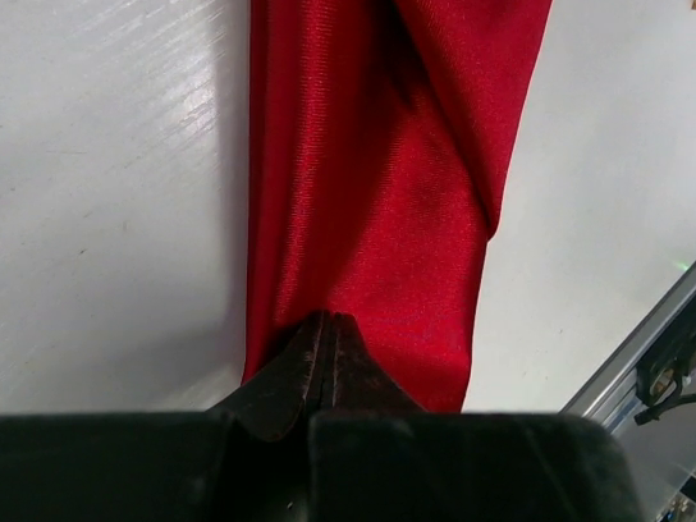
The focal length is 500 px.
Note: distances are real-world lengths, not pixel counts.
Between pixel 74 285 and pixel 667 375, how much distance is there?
423 millimetres

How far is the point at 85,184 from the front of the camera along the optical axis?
0.331 ft

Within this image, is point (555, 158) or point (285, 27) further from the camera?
point (555, 158)

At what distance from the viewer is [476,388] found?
23.3cm

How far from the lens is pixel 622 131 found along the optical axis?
0.213 metres

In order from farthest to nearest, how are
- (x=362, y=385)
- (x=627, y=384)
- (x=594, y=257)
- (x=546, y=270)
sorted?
(x=627, y=384) > (x=594, y=257) > (x=546, y=270) > (x=362, y=385)

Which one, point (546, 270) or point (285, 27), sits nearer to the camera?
point (285, 27)

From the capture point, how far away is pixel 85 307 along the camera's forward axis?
111mm

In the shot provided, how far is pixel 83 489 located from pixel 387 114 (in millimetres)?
123

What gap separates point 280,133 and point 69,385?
0.253ft

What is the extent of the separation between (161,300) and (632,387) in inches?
14.97

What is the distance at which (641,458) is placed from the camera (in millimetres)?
490

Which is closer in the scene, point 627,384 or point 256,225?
point 256,225

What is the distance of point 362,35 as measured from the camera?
12.3cm

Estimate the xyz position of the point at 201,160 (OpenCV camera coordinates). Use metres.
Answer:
(-0.033, -0.023, 0.113)

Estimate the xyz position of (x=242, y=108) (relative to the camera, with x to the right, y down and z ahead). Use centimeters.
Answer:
(-2.4, -3.5, 11.3)

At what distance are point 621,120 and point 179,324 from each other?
0.193 metres

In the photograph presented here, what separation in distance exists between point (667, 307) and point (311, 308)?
12.24 inches

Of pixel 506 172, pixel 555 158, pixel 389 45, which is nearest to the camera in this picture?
pixel 389 45

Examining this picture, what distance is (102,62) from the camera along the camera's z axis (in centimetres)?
9.4

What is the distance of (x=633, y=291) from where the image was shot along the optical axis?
11.75 inches

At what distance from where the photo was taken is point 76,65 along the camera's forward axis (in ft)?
0.301

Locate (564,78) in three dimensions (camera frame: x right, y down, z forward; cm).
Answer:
(7.7, -6.4, 17.5)
